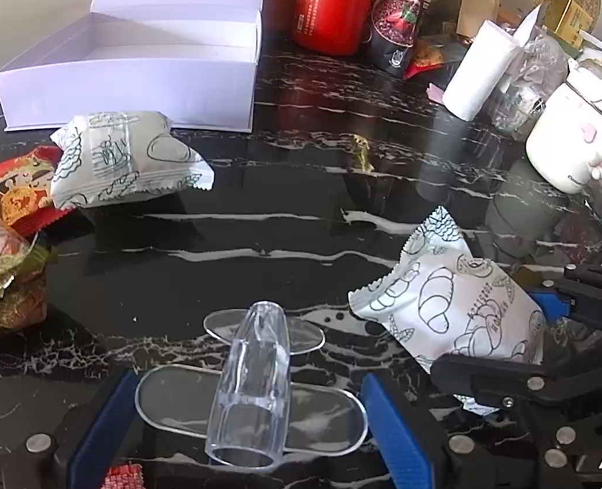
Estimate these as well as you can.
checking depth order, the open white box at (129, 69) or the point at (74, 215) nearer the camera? The point at (74, 215) is nearer the lens.
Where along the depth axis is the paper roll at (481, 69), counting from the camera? It's about 36.0 cm away.
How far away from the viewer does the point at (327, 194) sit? 23.8 cm from the camera.
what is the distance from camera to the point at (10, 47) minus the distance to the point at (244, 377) The point at (10, 47) is 37.1 cm farther back.
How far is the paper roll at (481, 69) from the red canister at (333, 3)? The distance is about 20.6 cm.
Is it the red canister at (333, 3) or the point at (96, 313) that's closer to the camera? That's the point at (96, 313).
